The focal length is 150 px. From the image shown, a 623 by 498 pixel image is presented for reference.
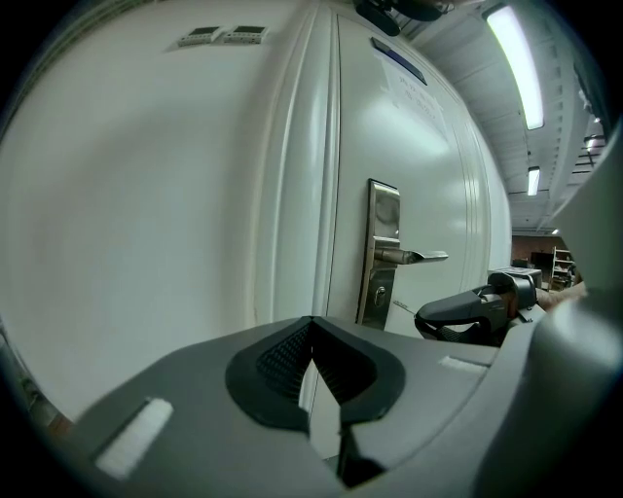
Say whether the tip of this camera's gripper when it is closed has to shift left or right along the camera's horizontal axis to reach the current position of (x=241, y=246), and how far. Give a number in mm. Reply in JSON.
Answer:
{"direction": "left", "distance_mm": 91}

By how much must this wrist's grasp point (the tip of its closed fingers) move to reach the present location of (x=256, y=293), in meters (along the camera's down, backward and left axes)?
(0.000, -0.050, 0.071)

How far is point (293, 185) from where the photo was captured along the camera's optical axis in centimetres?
17.2

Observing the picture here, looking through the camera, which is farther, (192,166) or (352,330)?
(192,166)

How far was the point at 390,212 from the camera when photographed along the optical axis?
0.24 metres

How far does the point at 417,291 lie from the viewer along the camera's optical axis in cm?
29.3

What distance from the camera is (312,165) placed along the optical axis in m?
0.18

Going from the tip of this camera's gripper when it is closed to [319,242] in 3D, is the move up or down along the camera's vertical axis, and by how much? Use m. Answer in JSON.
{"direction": "up", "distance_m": 0.059}

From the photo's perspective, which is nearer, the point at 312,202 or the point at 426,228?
the point at 312,202

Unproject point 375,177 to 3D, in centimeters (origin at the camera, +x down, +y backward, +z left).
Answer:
(-12.2, -23.2, -11.2)

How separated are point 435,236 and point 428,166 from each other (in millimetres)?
180

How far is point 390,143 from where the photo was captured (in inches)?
9.52

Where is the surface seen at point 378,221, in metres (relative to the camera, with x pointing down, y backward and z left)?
(-0.042, -0.228, -0.111)

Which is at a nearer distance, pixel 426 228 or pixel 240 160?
pixel 240 160

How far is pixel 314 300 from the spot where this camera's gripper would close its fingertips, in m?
0.10

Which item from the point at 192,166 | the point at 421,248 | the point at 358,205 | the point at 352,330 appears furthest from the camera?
the point at 421,248

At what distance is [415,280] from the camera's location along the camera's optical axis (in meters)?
0.29

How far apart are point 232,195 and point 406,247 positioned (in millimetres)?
313

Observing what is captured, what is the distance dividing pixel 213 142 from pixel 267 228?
13.8 cm

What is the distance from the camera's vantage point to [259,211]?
15.5 cm

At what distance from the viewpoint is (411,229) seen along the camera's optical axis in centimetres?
26.9

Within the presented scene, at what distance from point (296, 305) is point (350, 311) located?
10.4 centimetres

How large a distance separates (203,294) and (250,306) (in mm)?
62

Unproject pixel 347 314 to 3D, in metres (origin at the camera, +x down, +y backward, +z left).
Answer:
(0.115, -0.232, -0.061)

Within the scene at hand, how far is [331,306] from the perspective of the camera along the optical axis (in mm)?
222

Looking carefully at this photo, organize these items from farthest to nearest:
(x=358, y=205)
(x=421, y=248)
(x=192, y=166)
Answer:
1. (x=421, y=248)
2. (x=358, y=205)
3. (x=192, y=166)

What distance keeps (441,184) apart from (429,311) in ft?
1.25
